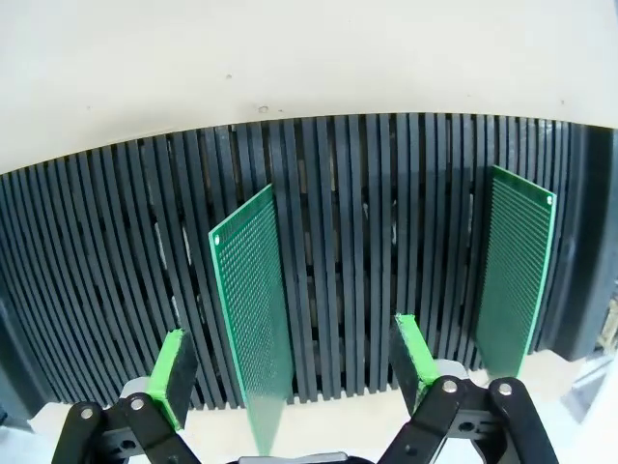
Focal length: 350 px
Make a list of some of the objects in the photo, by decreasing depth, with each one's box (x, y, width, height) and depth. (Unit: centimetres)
1. black slotted rack: [0, 113, 586, 295]; 17.2 cm
2. green perforated circuit board: [476, 166, 80, 211]; 14.2 cm
3. green perforated circuit board: [209, 186, 84, 269]; 13.1 cm

